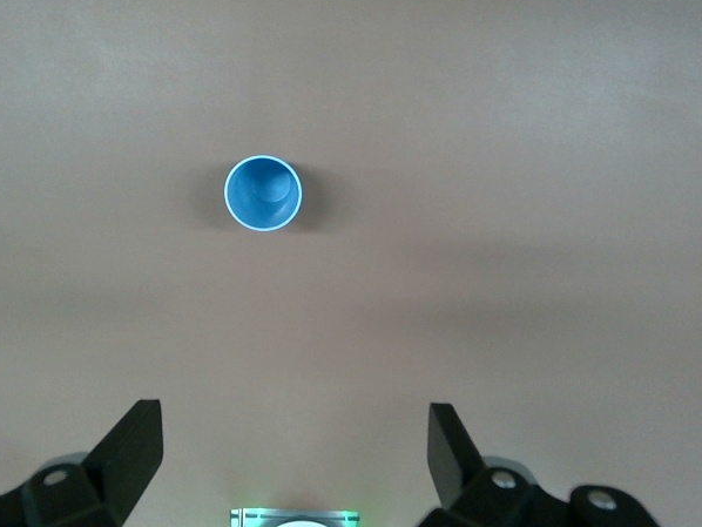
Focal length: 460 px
Q1. Could you tell me the side and height adjustment to line the gripper up with the light-blue cup at pixel column 262, row 186 in inches? Number only. Positive means right and down.
A1. [-2.7, -3.5]

Q2. Would moving the gripper 10 inches in its pointing direction leave it still before the light-blue cup at pixel column 262, row 186?
A2. yes

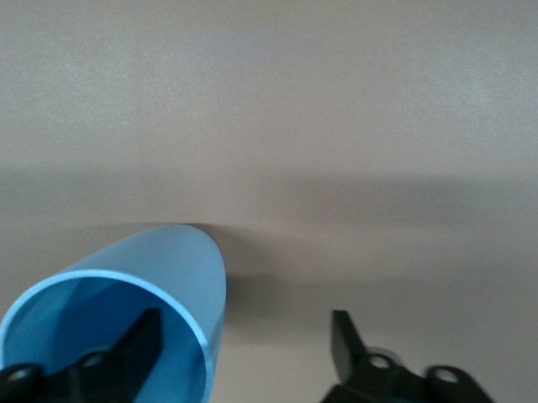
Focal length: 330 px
Q3. Could you tell me the side and height adjustment to line the gripper up with the light-blue cup at pixel column 166, row 268 in inches? Number only. Positive means right and down.
A3. [-1.2, -1.5]

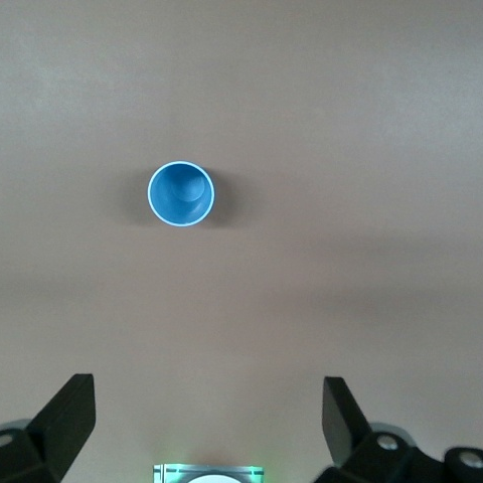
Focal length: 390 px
Q4. Could you tell me the side and height adjustment to line the gripper up with the light-blue cup at pixel column 180, row 186 in inches? Number only. Positive means right and down.
A4. [-2.7, -3.7]

